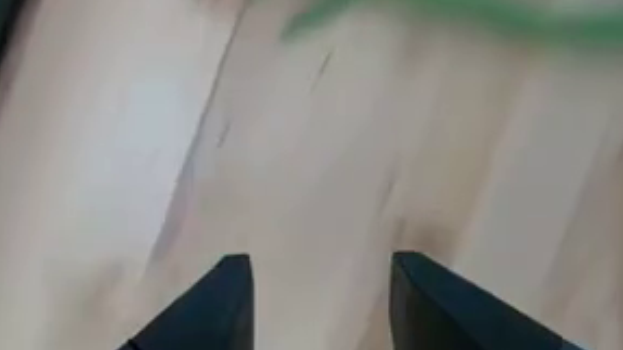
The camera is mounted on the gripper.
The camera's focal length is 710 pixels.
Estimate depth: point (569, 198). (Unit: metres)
It's 0.332 metres away.
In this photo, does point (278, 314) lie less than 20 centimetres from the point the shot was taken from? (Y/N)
N
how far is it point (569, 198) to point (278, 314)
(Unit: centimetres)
About 14.4 centimetres apart.
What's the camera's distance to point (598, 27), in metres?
0.328 metres.
